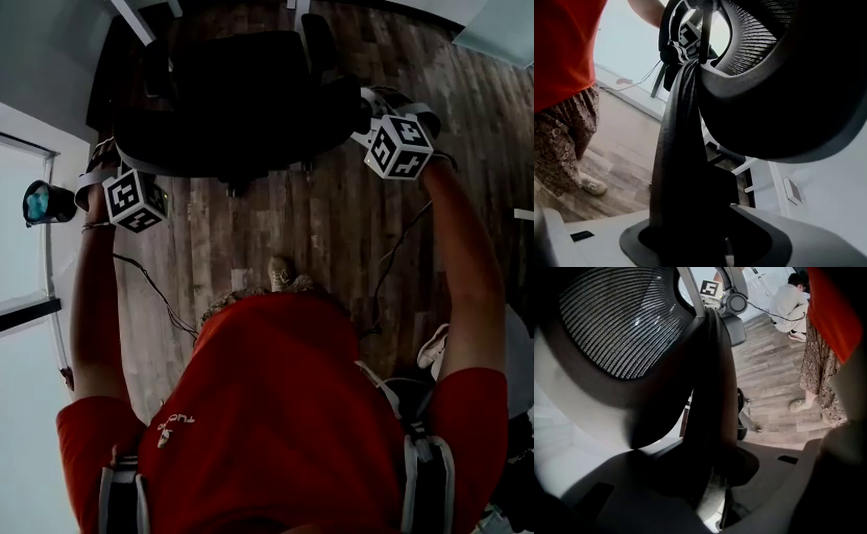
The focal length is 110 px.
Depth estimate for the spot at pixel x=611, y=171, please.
Seen from the camera, the spot at pixel x=611, y=171 lies at a depth of 73 centimetres.
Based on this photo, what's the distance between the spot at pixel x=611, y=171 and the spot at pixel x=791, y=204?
A straight line from the spot at pixel x=611, y=171 to the spot at pixel x=791, y=204 would be 140 centimetres long.
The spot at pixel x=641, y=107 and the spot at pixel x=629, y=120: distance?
The segment joining the spot at pixel x=641, y=107 and the spot at pixel x=629, y=120 has a length of 26 centimetres.
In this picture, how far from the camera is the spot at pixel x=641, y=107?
Measured from the camera, the spot at pixel x=641, y=107 is 134 centimetres away.
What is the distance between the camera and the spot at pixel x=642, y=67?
Measured from the camera, the spot at pixel x=642, y=67 is 133 centimetres away.
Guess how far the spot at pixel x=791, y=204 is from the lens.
The spot at pixel x=791, y=204 is at a depth of 49 centimetres.
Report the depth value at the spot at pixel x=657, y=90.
In camera coordinates, the spot at pixel x=657, y=90 has a depth of 147 centimetres.
